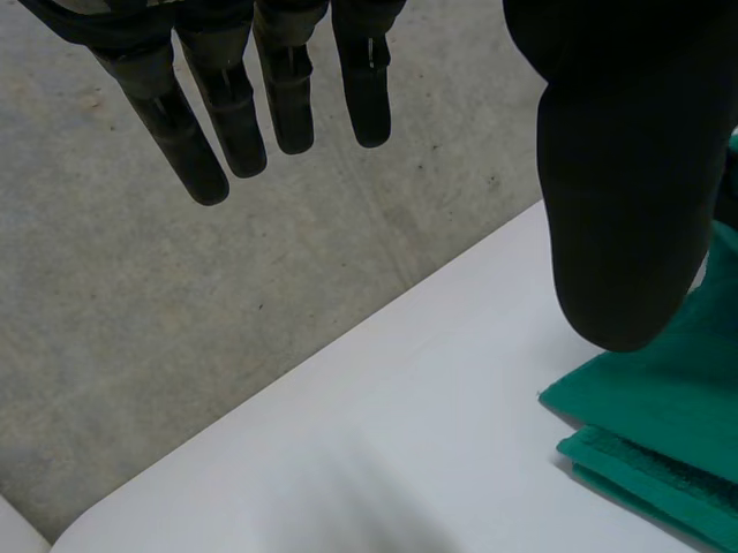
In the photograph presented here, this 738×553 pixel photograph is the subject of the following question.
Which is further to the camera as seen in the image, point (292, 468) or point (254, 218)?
point (254, 218)

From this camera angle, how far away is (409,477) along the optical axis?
34.4 cm

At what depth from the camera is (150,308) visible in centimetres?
56.2

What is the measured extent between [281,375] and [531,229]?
1.388ft

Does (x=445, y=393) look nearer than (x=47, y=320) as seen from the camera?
Yes

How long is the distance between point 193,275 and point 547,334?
42.5 centimetres

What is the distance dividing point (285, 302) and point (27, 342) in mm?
302

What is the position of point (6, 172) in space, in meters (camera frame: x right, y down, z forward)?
(-0.397, -0.118, 0.489)

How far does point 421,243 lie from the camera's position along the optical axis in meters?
0.703

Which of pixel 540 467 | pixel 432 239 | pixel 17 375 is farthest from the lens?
pixel 432 239

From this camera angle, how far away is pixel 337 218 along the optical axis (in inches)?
25.39

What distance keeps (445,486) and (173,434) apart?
16.39 inches

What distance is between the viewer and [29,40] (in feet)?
1.589

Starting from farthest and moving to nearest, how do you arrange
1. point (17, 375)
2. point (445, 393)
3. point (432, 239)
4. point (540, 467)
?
point (432, 239), point (17, 375), point (445, 393), point (540, 467)

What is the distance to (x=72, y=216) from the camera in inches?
20.39

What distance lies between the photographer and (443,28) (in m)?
0.675

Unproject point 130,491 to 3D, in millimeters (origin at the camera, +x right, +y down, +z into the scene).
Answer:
(-291, 257, 545)

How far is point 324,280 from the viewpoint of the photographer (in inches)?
25.50

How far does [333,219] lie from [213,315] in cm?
20.8

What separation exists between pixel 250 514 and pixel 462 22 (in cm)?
71.2

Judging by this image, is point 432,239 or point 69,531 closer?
point 69,531

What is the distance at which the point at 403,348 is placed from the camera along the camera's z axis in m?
0.531

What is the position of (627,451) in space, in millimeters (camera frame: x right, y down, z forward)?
(145, 96, 253)
